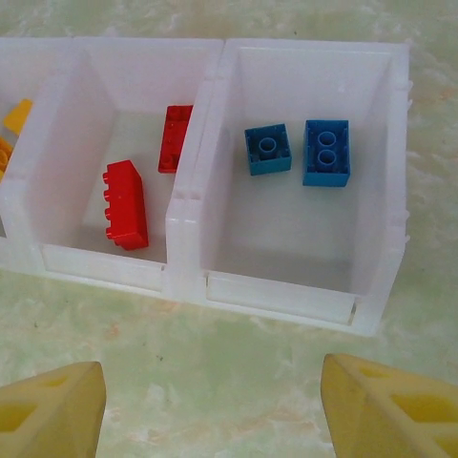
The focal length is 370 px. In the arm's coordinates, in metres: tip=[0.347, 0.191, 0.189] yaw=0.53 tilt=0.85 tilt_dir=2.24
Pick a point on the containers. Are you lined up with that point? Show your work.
Containers: at (184, 225)
Spot straight below the gripper: (256, 383)
Offset right in the picture ≈ -0.030 m
Offset up in the picture ≈ 0.086 m
Picture right, in the arm's axes = (cos(yaw), sin(yaw)) = (cos(0.53), sin(0.53)) = (0.863, 0.506)
Picture up, in the arm's axes = (-sin(yaw), cos(yaw)) = (-0.506, 0.863)
Move = offset right × picture right + offset up × picture up = -0.030 × (0.863, 0.506) + 0.086 × (-0.506, 0.863) = (-0.069, 0.059) m
Goal = tip + move = (0.347, 0.191) + (-0.069, 0.059) = (0.278, 0.250) m
Distance to move = √((-0.069)² + 0.059²) = 0.091 m
Lined up (within 0.02 m)? 0.091 ≥ 0.02, so no
